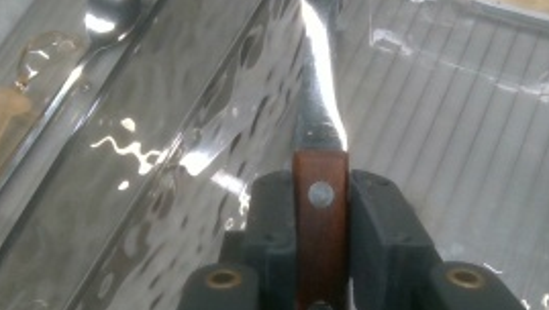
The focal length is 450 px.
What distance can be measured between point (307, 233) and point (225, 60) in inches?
3.55

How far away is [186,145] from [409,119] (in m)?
0.117

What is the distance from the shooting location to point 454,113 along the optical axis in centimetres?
21.6

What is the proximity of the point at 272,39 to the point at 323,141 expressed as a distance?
0.103m

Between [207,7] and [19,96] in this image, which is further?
[19,96]

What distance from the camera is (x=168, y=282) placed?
175 mm

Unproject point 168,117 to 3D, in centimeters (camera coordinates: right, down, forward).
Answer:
(-4.8, -1.7, 20.1)

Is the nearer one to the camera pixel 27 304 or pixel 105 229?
pixel 27 304

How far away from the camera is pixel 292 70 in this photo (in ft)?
0.703

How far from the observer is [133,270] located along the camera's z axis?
150 millimetres

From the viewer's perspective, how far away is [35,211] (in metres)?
0.146

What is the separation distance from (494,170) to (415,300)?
0.510 ft

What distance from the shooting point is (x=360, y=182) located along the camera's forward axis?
87mm

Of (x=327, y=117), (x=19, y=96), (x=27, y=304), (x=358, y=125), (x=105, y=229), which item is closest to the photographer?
(x=327, y=117)

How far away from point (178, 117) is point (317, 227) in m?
0.139

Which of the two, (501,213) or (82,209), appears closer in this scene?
(82,209)

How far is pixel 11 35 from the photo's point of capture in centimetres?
27.9

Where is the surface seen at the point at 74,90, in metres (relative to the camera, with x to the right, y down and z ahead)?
(-0.114, -0.036, 0.255)

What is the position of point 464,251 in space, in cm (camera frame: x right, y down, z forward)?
(8.3, 4.2, 19.0)

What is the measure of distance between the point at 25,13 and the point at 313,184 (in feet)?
0.900

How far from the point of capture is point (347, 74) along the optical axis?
9.17 inches

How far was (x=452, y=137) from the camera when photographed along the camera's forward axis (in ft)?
0.694

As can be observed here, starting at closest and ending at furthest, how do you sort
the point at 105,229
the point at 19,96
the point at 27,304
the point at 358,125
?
the point at 27,304 < the point at 105,229 < the point at 358,125 < the point at 19,96
